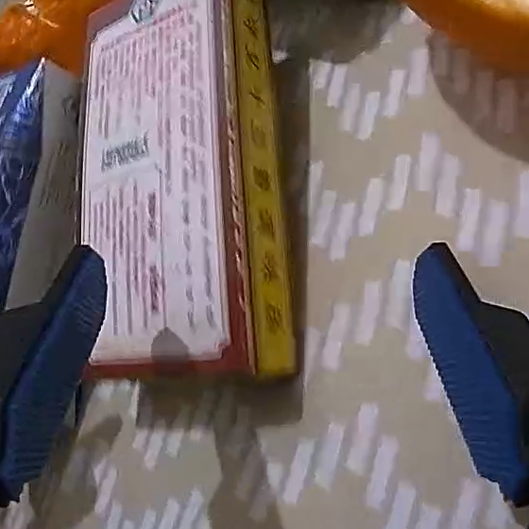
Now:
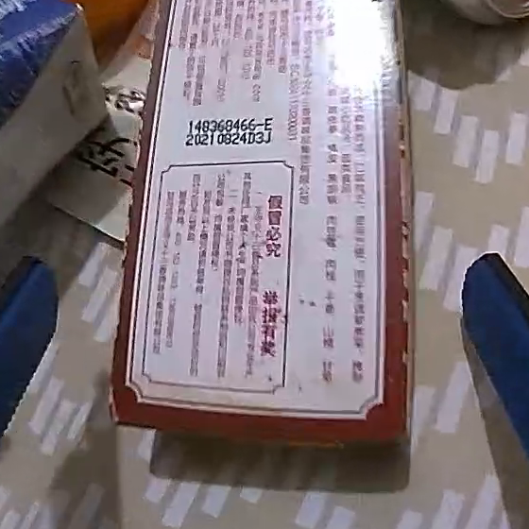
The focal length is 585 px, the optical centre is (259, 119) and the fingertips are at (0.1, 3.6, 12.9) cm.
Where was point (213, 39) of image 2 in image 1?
[113, 84]
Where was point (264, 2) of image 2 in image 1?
[141, 46]
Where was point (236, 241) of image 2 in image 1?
[132, 232]
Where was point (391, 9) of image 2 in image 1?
[222, 23]
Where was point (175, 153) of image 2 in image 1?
[95, 176]
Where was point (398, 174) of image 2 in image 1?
[227, 156]
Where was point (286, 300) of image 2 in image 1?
[162, 270]
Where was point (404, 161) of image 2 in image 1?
[235, 143]
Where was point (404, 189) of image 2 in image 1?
[235, 166]
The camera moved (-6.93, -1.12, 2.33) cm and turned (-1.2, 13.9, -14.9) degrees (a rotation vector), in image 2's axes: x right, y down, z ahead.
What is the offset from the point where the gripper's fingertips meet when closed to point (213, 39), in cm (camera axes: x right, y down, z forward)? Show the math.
Match in image 1: (113, 84)
Lens distortion: small
Corrected for the turn = (113, 84) rotated by (1.2, -13.9, 14.9) degrees = (-32, 8)
Parallax in x = -32 - 213 = -245 px
Pixels from centre = -32 - 259 = -291 px
Depth = (focal length * move right - pixels from centre * move ahead) / parallax = (585 * (-6.93) - (-291) * 2.33) / (-245) = (-4054.05 - (-678.03)) / (-245) = -3376.02 / (-245) = 13.8 cm
Right of the camera = (x - centre x) * depth / focal length = (213 - 259) * 13.8 / 585 = -1.1 cm
Down from the camera = (y - centre y) * depth / focal length = (39 - 119) * 13.8 / 585 = -1.9 cm
From the fingertips = (right, down, depth) - fingertips = (-1.1, -1.9, 13.8) - (0.1, 3.6, 12.9) = (-1.2, -5.5, 0.9) cm
Between the fingers? no
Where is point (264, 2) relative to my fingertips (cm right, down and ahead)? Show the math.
Match in image 1: (141, 46)
Lens distortion: small
Corrected for the turn = (141, 46) rotated by (1.2, -13.9, 14.9) degrees = (11, -22)
Parallax in x = 11 - 264 = -253 px
Pixels from centre = 11 - 259 = -248 px
Depth = (focal length * move right - pixels from centre * move ahead) / parallax = (585 * (-6.93) - (-248) * 2.33) / (-253) = (-4054.05 - (-577.84)) / (-253) = -3476.21 / (-253) = 13.7 cm
Right of the camera = (x - centre x) * depth / focal length = (264 - 259) * 13.7 / 585 = 0.1 cm
Down from the camera = (y - centre y) * depth / focal length = (2 - 119) * 13.7 / 585 = -2.7 cm
From the fingertips = (right, down, depth) - fingertips = (0.1, -2.7, 13.7) - (0.1, 3.6, 12.9) = (0.0, -6.3, 0.8) cm
Between the fingers? no
